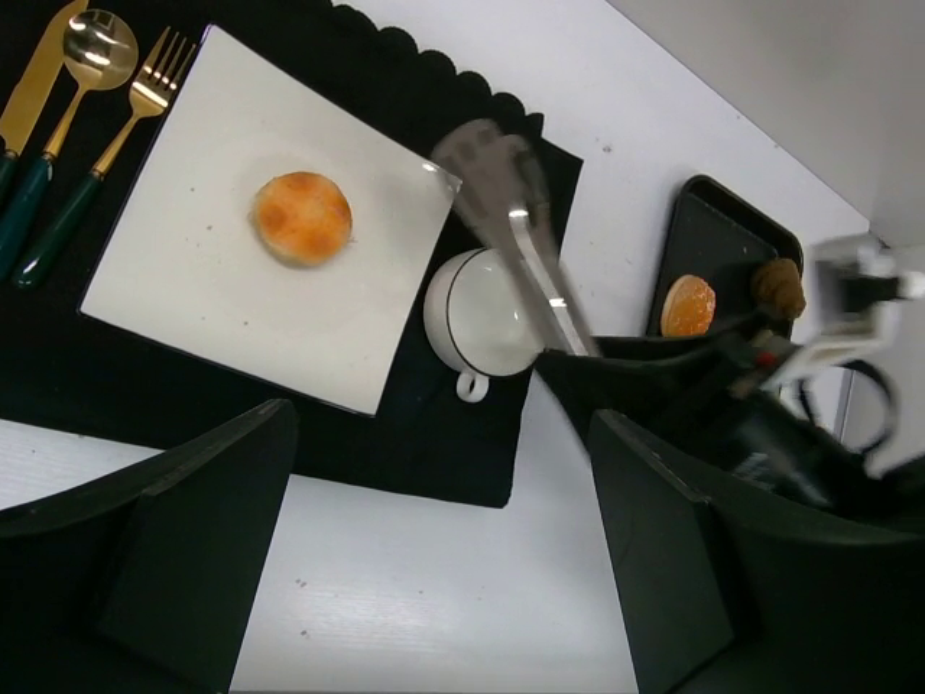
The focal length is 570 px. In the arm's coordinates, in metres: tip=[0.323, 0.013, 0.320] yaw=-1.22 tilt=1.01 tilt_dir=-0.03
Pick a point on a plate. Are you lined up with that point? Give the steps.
Plate: pixel (188, 278)
Going straight down, the gripper lands at: (246, 382)
Error right in the picture ≈ -0.039 m
Error up in the picture ≈ 0.072 m
Picture right, in the arm's axes = (cos(yaw), sin(yaw)) = (cos(-1.22), sin(-1.22)) = (0.344, -0.939)
Picture up, in the arm's axes = (-sin(yaw), cos(yaw)) = (0.939, 0.344)
Move = error right × picture right + error up × picture up = -0.039 × (0.344, -0.939) + 0.072 × (0.939, 0.344) = (0.054, 0.061) m
Target = tip + move = (0.323, 0.013) + (0.054, 0.061) = (0.377, 0.074) m
Length of the move = √(0.054² + 0.061²) = 0.081 m
Lined up (within 0.02 m)? 0.081 ≥ 0.02, so no
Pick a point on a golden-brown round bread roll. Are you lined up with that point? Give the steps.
Golden-brown round bread roll: pixel (304, 217)
Going straight down, the gripper lands at: (246, 382)
Error right in the picture ≈ 0.030 m
Error up in the picture ≈ 0.114 m
Picture right, in the arm's axes = (cos(yaw), sin(yaw)) = (cos(-1.22), sin(-1.22)) = (0.344, -0.939)
Picture up, in the arm's axes = (-sin(yaw), cos(yaw)) = (0.939, 0.344)
Move = error right × picture right + error up × picture up = 0.030 × (0.344, -0.939) + 0.114 × (0.939, 0.344) = (0.117, 0.011) m
Target = tip + move = (0.323, 0.013) + (0.117, 0.011) = (0.440, 0.024) m
Length of the move = √(0.117² + 0.011²) = 0.118 m
Lined up (within 0.02 m)? 0.118 ≥ 0.02, so no
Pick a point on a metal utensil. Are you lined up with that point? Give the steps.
Metal utensil: pixel (159, 78)
Going straight down, the gripper lands at: (246, 382)
Error right in the picture ≈ -0.059 m
Error up in the picture ≈ 0.204 m
Picture right, in the arm's axes = (cos(yaw), sin(yaw)) = (cos(-1.22), sin(-1.22)) = (0.344, -0.939)
Picture up, in the arm's axes = (-sin(yaw), cos(yaw)) = (0.939, 0.344)
Move = error right × picture right + error up × picture up = -0.059 × (0.344, -0.939) + 0.204 × (0.939, 0.344) = (0.171, 0.126) m
Target = tip + move = (0.323, 0.013) + (0.171, 0.126) = (0.494, 0.139) m
Length of the move = √(0.171² + 0.126²) = 0.212 m
Lined up (within 0.02 m)? 0.212 ≥ 0.02, so no
